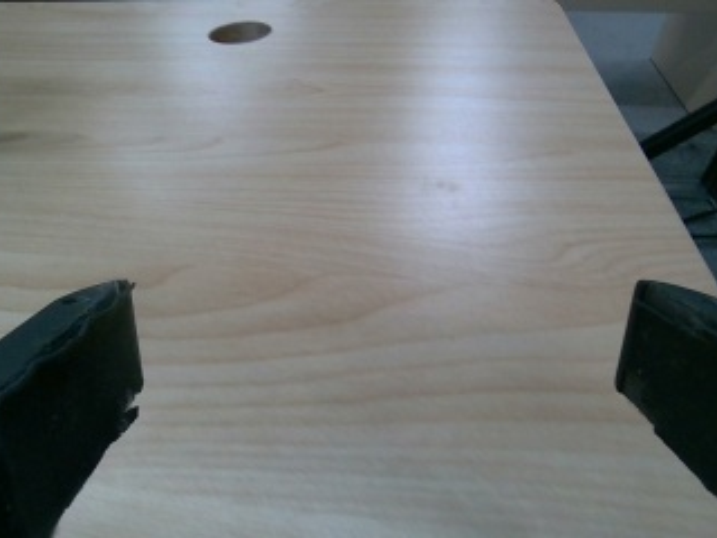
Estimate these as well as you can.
farther item, the point at (467, 149) vs the point at (538, 50)	The point at (538, 50).
viewer distance to the point at (426, 337)	16.7 cm.
the point at (538, 50) to the point at (489, 283) dist	23.2 cm.
